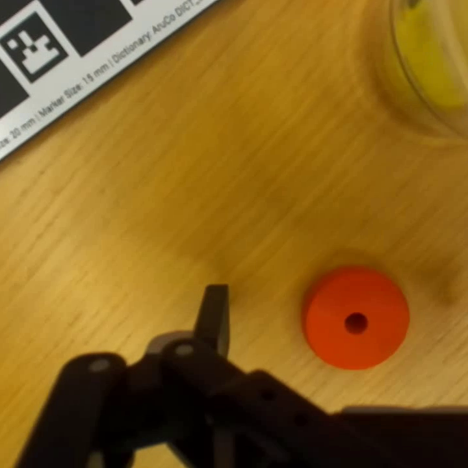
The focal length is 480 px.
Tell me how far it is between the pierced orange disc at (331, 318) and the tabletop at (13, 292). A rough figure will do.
Best guess: 11 cm.
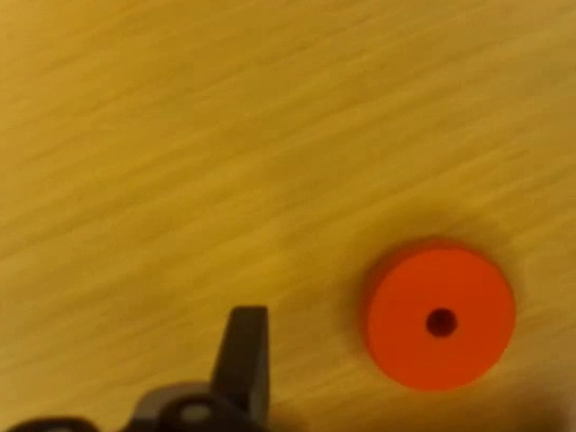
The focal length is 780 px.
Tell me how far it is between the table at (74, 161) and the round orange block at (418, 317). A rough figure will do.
Best guess: 8 cm.
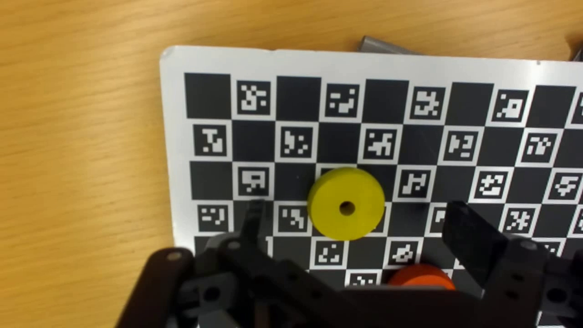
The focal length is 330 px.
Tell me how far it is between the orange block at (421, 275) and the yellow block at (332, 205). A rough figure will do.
Best guess: 6 cm.
